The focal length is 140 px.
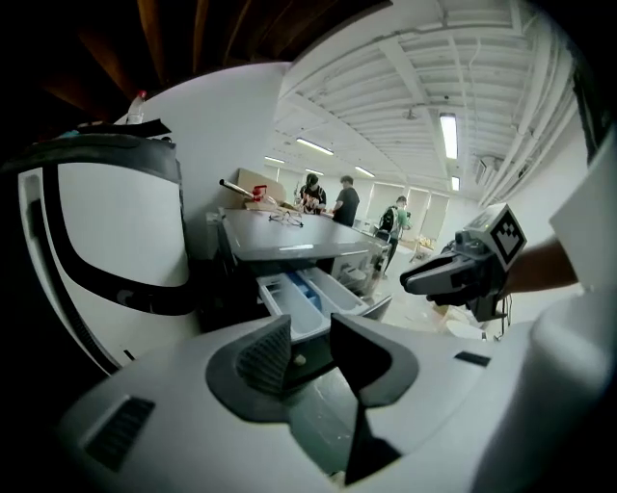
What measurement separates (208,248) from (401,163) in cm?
503.9

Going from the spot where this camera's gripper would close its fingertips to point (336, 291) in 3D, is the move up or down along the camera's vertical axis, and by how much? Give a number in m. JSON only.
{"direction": "down", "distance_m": 0.041}

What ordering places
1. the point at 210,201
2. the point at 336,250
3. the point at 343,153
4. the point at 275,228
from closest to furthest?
the point at 336,250 < the point at 275,228 < the point at 210,201 < the point at 343,153

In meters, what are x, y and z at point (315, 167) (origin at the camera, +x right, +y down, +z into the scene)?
(0.227, -3.175, 5.409)

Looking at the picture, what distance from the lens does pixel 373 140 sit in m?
2.82

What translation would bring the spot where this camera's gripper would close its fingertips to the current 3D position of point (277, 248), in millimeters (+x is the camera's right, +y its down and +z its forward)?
(-79, -47, 199)

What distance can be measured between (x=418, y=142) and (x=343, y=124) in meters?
1.58

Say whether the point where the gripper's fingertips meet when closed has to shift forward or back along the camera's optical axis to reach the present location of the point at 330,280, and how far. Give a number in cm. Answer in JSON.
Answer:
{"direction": "forward", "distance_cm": 20.3}

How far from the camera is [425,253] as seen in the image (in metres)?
4.61

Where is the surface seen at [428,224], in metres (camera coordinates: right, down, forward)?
(4.569, -0.815, 4.676)

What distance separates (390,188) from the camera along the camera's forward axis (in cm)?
527.3

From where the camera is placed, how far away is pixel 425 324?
167.6 centimetres

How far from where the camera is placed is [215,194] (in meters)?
1.28

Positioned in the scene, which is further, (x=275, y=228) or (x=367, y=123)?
(x=367, y=123)

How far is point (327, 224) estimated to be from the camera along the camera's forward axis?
0.69 m

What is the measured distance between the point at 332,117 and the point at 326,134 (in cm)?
89.2

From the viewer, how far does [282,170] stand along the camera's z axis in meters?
5.79

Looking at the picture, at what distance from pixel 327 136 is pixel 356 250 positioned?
395.1 cm

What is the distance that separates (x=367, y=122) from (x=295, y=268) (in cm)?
322.9

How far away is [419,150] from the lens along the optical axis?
2.46 meters

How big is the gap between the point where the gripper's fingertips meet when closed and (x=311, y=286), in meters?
0.18

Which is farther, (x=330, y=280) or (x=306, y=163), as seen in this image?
(x=306, y=163)

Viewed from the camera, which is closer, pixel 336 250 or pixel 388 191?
pixel 336 250

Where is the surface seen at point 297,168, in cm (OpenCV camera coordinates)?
(-52.6, -325.4, 561.3)

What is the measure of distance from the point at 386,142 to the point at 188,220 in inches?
157.68

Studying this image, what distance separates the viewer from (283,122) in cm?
279.7

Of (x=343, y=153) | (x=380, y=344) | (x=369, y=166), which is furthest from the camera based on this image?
(x=369, y=166)
